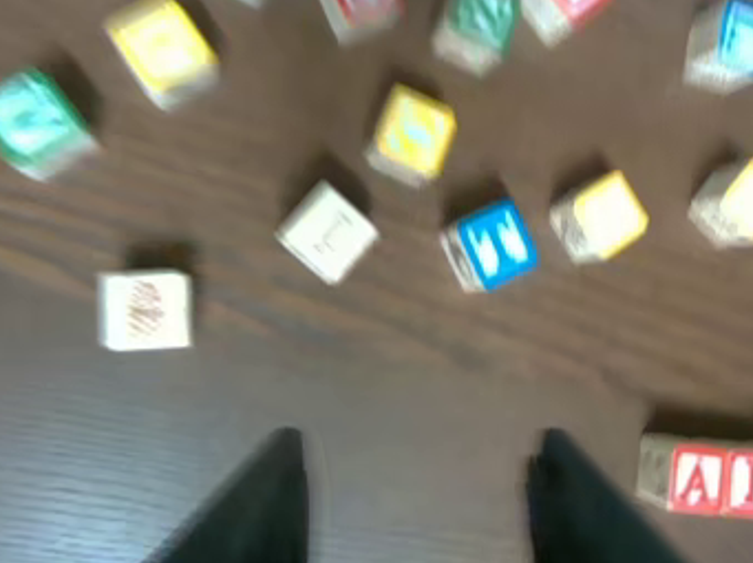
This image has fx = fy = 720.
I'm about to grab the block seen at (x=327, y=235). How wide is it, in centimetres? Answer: 3.3 centimetres
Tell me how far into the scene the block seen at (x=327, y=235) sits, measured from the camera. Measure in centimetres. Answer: 30.8 centimetres
